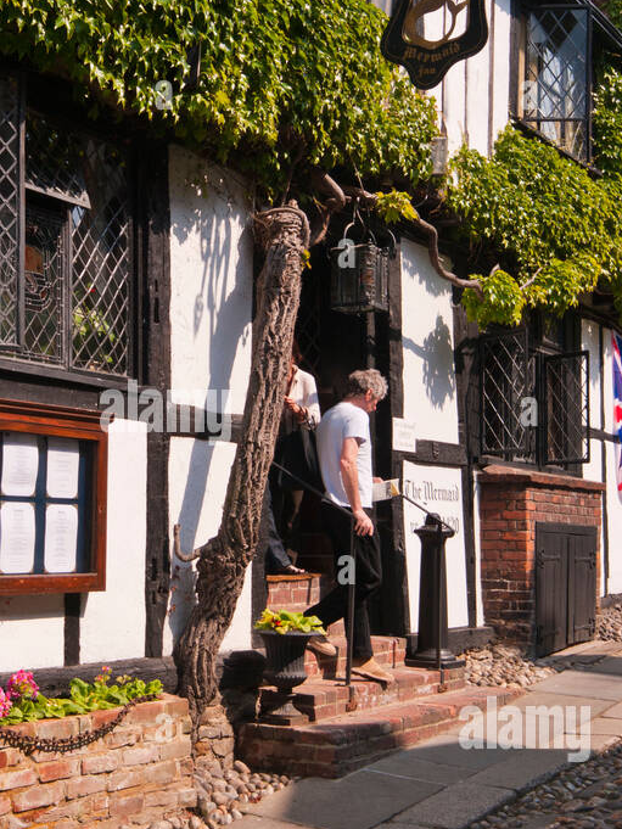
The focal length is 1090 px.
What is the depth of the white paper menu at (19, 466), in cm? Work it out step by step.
Endpoints: (20, 437), (18, 497)
Physical size ≈ 28.2 cm
Size in the image = sqrt((20 - 18)^2 + (497 - 437)^2) = 60 px
Distance from the camera = focal length * physical size / size in the image = 1090 * 28.2 / 60 = 512.3 cm
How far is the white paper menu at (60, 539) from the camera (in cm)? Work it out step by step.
Endpoints: (62, 503), (59, 574)
Physical size ≈ 34.5 cm
Size in the image = sqrt((62 - 59)^2 + (574 - 503)^2) = 71 px
Distance from the camera = focal length * physical size / size in the image = 1090 * 34.5 / 71 = 529.6 cm
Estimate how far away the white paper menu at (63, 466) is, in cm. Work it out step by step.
Endpoints: (63, 441), (62, 499)
Physical size ≈ 28.8 cm
Size in the image = sqrt((63 - 62)^2 + (499 - 441)^2) = 58 px
Distance from the camera = focal length * physical size / size in the image = 1090 * 28.8 / 58 = 541.2 cm
